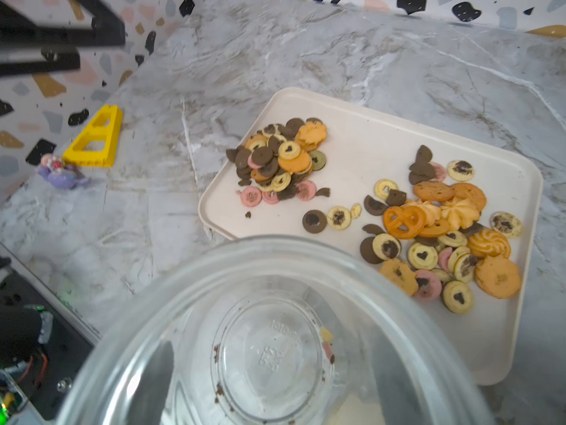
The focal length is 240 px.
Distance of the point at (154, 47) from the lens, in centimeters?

59.9 centimeters

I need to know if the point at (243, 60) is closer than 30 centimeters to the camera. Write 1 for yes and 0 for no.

0

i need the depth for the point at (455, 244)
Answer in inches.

10.5 inches

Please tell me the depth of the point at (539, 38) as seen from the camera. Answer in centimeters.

41.6 centimeters

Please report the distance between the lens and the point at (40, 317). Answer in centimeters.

28.1 centimeters

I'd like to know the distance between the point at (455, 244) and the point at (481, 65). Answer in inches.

12.7 inches

